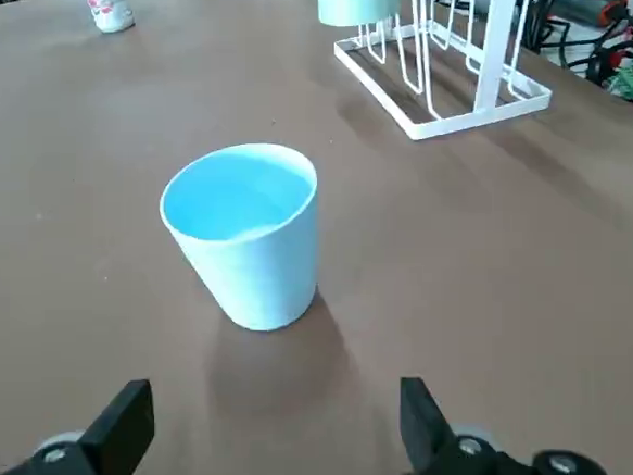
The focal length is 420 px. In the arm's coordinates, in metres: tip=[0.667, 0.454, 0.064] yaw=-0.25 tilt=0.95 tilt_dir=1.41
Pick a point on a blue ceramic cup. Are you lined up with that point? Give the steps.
Blue ceramic cup: pixel (253, 242)
Going straight down, the gripper lands at: (300, 441)
Offset right in the picture ~ -0.010 m
Offset up in the picture ~ 0.051 m
Picture right, in the arm's axes = (cos(yaw), sin(yaw)) = (cos(-0.25), sin(-0.25)) = (0.969, -0.247)
Picture up, in the arm's axes = (-sin(yaw), cos(yaw)) = (0.247, 0.969)
Move = offset right * picture right + offset up * picture up = -0.010 * (0.969, -0.247) + 0.051 * (0.247, 0.969) = (0.003, 0.052) m
Goal = tip + move = (0.667, 0.454) + (0.003, 0.052) = (0.670, 0.506) m
Length of the move = sqrt(0.003**2 + 0.052**2) = 0.052 m
Lined up (within 0.02 m)? 0.052 >= 0.02, so no
